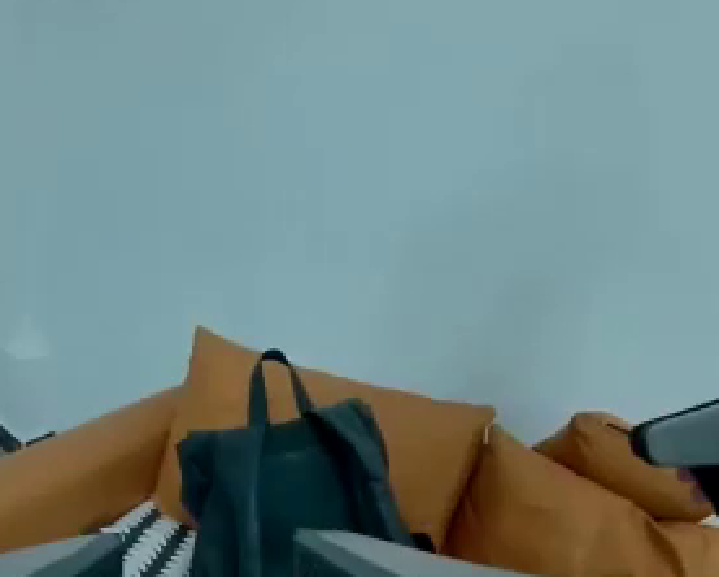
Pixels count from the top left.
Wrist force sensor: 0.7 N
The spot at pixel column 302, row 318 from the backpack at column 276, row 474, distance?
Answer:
18.2 in.
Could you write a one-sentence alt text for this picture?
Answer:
A dark backpack rests against orange-brown cushions in front of a plain pale wall.
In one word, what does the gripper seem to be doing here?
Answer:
Reaching
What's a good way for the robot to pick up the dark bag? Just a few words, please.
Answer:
By its top handle
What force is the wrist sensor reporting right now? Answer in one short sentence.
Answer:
The wrist sensor is reporting 0.7 N.
